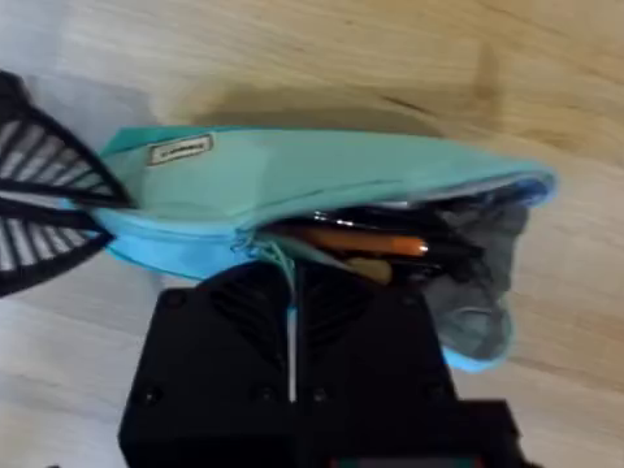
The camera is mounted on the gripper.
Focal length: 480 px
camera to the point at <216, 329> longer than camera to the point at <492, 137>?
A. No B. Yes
A.
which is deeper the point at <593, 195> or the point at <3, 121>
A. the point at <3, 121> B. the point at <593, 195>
B.
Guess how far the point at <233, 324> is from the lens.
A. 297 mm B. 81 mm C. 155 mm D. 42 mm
C.
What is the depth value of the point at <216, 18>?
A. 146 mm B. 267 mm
B.
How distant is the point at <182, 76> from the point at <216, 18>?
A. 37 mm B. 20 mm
A.
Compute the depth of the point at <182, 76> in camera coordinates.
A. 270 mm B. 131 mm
A.
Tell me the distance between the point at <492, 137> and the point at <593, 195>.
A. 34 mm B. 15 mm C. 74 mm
C.
